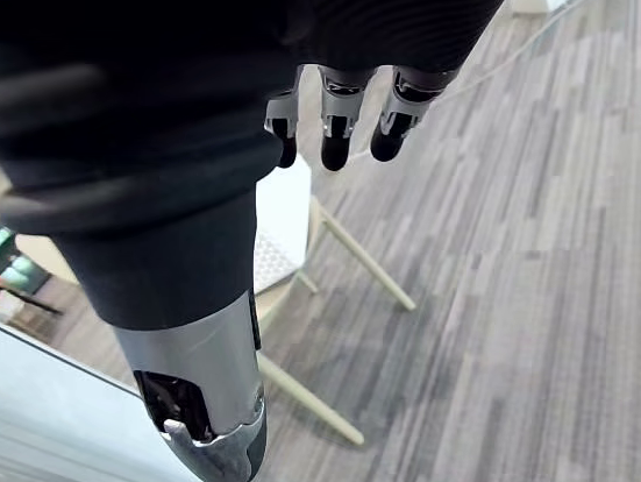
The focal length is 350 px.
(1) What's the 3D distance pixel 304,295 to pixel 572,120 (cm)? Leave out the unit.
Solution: 98.8
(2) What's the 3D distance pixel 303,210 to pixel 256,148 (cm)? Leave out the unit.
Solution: 60.5
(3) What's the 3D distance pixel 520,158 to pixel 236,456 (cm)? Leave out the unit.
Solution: 123.6
